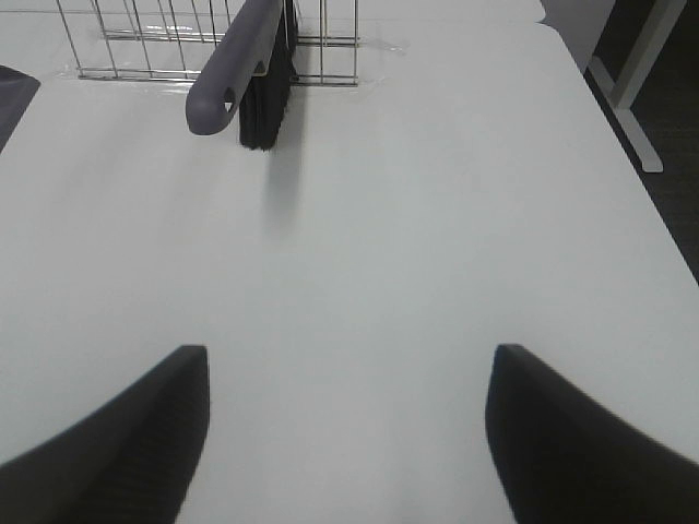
shallower of the surface at (x=6, y=249) and the surface at (x=131, y=137) ... The surface at (x=6, y=249).
table leg in view ... Y.
